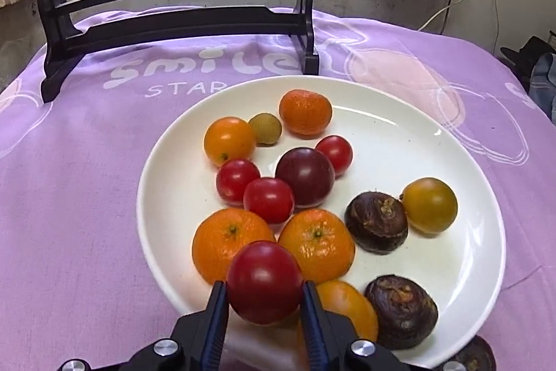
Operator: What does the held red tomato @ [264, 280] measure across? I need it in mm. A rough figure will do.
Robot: 28mm
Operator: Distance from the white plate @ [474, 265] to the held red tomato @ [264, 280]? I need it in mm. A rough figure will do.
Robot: 158mm
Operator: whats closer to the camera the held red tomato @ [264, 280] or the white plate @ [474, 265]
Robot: the held red tomato
